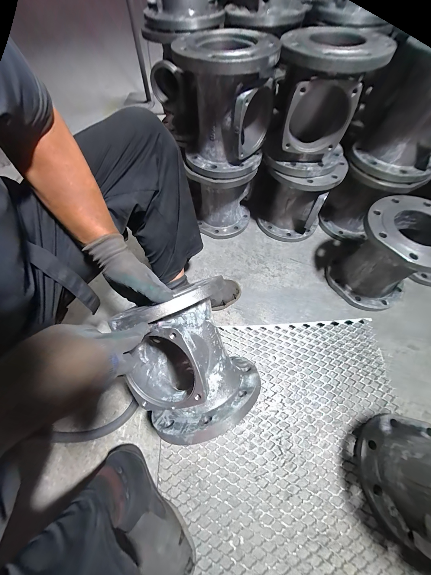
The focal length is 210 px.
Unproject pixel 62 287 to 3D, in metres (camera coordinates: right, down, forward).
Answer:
(-0.267, 0.000, 0.362)

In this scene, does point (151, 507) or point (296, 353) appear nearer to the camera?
point (151, 507)

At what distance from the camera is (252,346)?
2.044 feet

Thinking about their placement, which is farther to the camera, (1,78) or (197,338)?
(197,338)

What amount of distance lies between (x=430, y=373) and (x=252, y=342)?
1.643 ft

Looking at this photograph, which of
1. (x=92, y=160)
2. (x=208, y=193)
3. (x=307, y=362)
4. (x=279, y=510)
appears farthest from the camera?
(x=208, y=193)

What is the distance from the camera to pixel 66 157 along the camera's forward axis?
28.7 centimetres

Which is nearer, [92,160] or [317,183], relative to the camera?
[92,160]

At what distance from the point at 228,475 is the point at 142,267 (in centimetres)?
51.5

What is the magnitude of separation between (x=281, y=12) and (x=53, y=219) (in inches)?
27.44

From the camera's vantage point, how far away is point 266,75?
514 millimetres

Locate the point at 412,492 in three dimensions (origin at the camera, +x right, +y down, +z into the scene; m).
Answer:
(0.371, 0.386, 0.390)

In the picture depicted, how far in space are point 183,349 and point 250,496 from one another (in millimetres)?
410

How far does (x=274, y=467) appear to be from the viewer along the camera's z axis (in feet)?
1.593

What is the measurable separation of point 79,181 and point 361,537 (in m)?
0.849

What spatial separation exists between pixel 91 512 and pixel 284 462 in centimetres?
39.8

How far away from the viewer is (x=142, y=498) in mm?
405

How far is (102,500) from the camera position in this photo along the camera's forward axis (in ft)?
1.179

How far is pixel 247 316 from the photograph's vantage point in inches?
26.70

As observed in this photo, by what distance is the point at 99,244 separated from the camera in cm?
33.0

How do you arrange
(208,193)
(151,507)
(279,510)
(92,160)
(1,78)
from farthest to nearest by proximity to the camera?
(208,193), (279,510), (151,507), (92,160), (1,78)

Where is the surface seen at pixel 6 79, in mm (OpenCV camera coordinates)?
(-207, -206, 205)

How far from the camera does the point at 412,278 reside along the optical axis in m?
0.717
